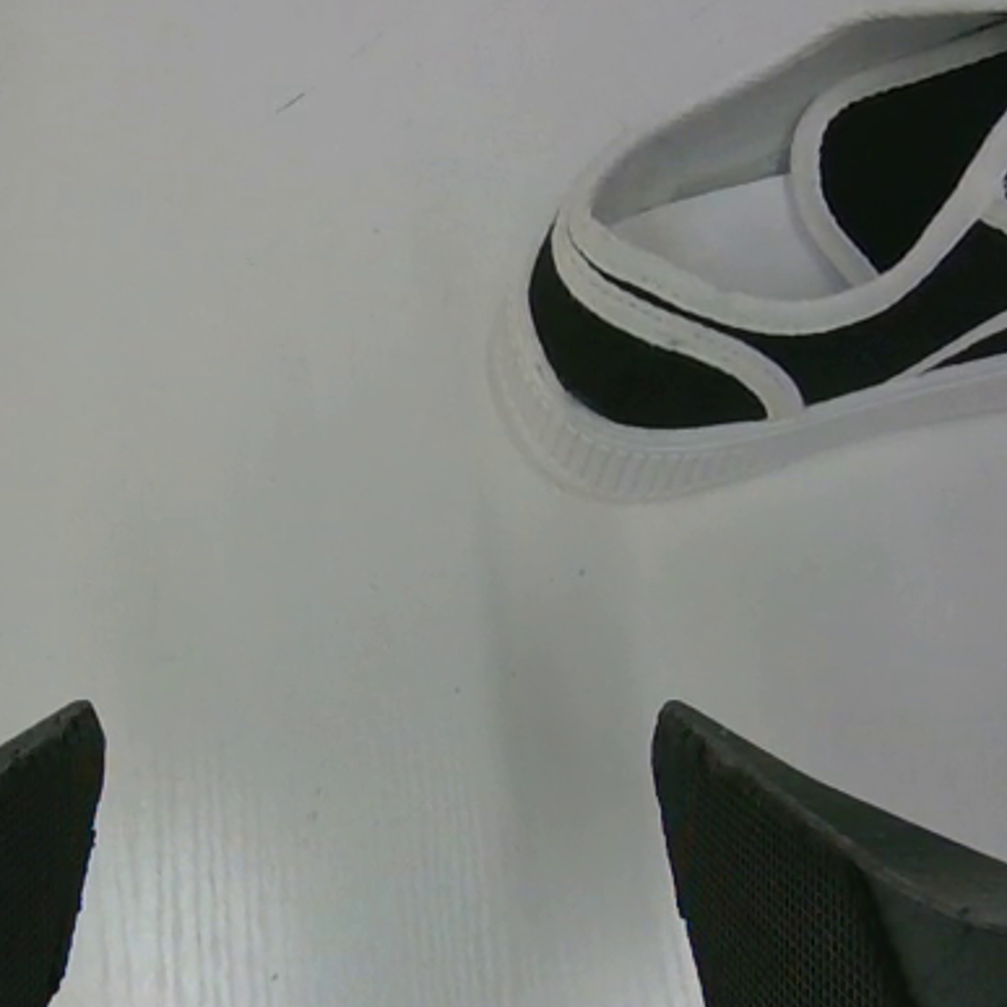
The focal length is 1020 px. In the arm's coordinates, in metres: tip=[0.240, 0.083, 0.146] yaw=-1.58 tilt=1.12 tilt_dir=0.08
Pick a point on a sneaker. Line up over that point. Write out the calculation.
Sneaker: pixel (711, 342)
Spot straight below the gripper: (461, 779)
Gap right in the picture ~ 0.064 m
Gap up in the picture ~ 0.089 m
Picture right, in the arm's axes = (cos(yaw), sin(yaw)) = (cos(-1.58), sin(-1.58)) = (-0.009, -1.000)
Picture up, in the arm's axes = (-sin(yaw), cos(yaw)) = (1.000, -0.009)
Move = gap right * picture right + gap up * picture up = 0.064 * (-0.009, -1.000) + 0.089 * (1.000, -0.009) = (0.088, -0.065) m
Target = tip + move = (0.240, 0.083) + (0.088, -0.065) = (0.328, 0.018) m
Length of the move = sqrt(0.088**2 + (-0.065)**2) = 0.109 m
Lined up before the move (within 0.02 m)? 0.109 >= 0.02, so no
